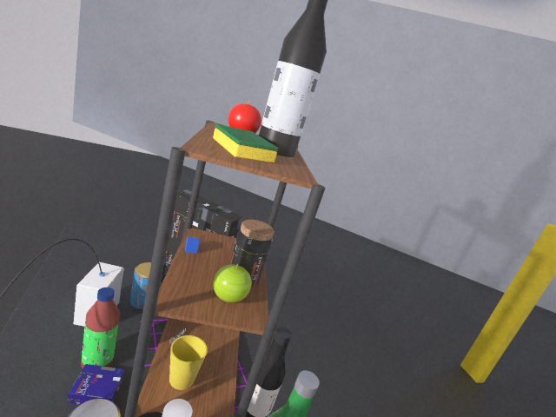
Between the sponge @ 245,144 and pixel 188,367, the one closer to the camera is the sponge @ 245,144.
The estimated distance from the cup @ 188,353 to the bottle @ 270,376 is 21.8 centimetres.
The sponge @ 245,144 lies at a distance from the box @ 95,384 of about 55.9 centimetres.
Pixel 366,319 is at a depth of 248.6 centimetres.
